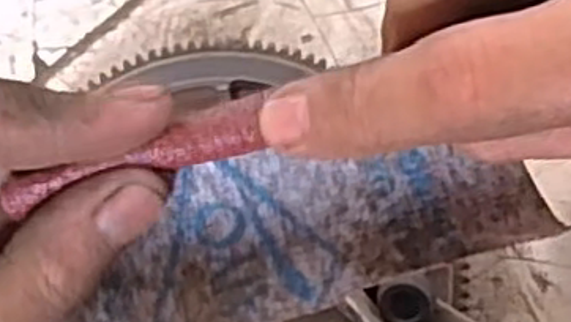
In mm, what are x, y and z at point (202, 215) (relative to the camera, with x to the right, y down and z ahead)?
(-17, 11, 205)

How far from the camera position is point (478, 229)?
7.68 inches

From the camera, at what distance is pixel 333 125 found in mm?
176

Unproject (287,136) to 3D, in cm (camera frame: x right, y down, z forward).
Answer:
(0.0, -0.4, 18.3)

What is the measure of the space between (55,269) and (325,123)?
0.195ft

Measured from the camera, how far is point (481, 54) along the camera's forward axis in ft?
0.508

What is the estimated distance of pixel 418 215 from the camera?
200mm

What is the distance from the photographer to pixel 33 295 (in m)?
0.188

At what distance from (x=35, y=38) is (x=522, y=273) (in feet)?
1.286

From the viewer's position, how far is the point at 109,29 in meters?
0.740

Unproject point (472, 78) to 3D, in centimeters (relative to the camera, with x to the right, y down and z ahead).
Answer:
(2.9, -1.3, 15.5)

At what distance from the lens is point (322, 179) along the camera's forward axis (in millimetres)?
205

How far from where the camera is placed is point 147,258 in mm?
205

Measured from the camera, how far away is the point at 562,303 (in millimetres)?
684
